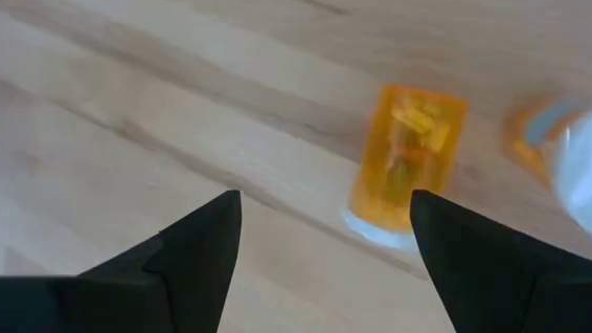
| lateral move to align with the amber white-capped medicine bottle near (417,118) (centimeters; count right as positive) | +5 |
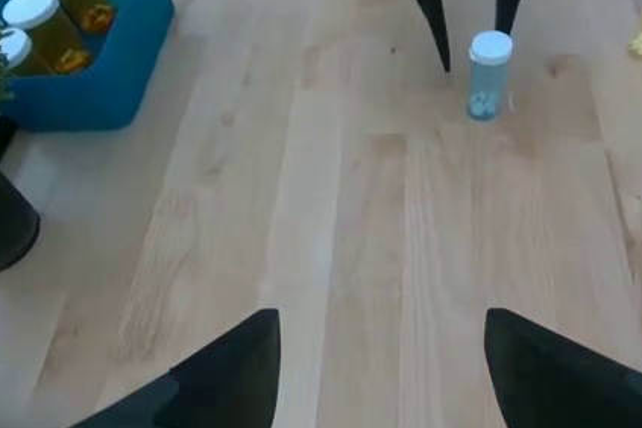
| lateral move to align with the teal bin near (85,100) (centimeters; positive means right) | -21 |
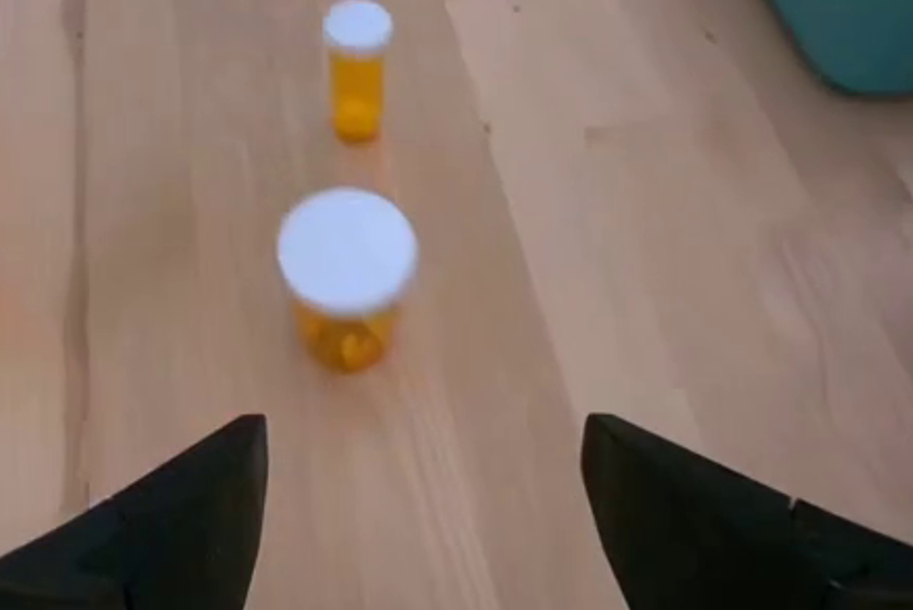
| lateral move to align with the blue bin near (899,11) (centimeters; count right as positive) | +22 |
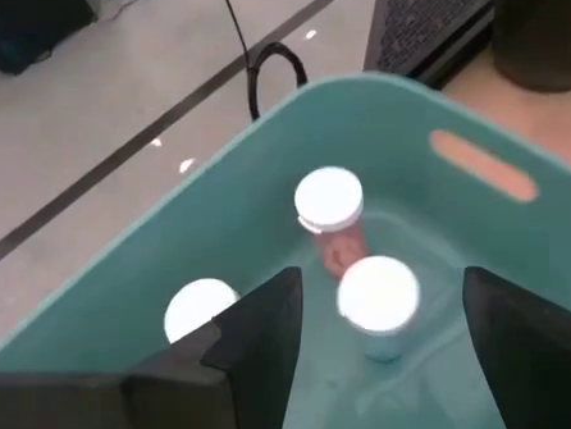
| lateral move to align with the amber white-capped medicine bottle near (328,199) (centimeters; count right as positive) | -2 |
